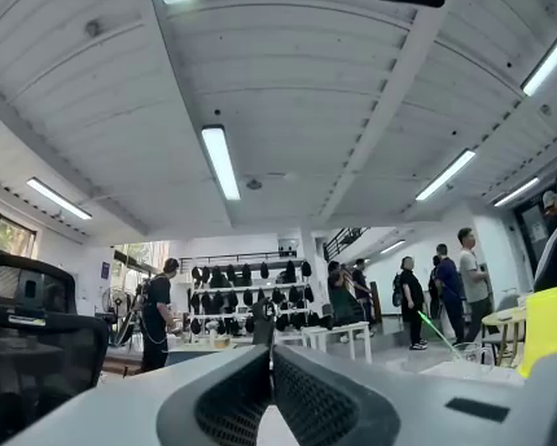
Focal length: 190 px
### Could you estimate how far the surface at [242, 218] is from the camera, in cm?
The depth is 395.0 centimetres.

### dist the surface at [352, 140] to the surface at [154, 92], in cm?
I'd say 221.5 centimetres.

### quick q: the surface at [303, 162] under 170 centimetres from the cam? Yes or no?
No.

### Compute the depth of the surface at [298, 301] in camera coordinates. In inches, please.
Roughly 115.0 inches.

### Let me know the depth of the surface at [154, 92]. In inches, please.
Looks like 57.9 inches.

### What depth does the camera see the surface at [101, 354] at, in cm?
Somewhere near 38.8 centimetres.

